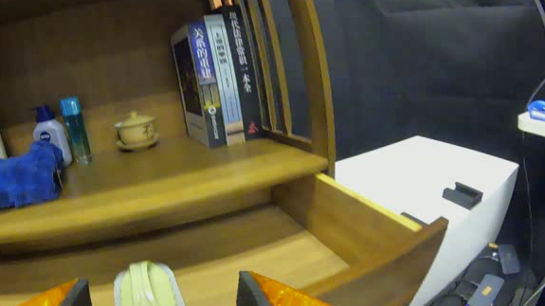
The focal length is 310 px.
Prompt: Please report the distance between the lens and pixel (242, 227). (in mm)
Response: 468

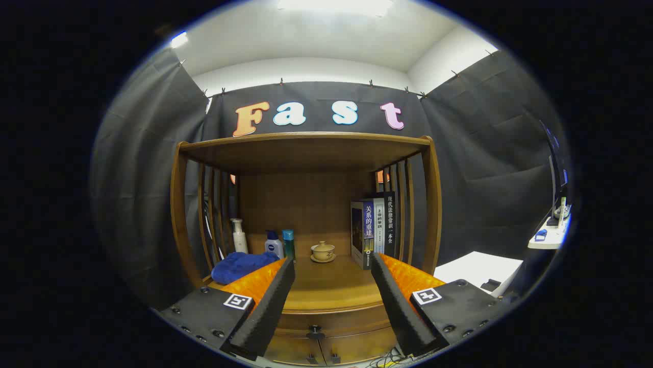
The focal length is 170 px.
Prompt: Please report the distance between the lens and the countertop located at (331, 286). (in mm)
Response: 360

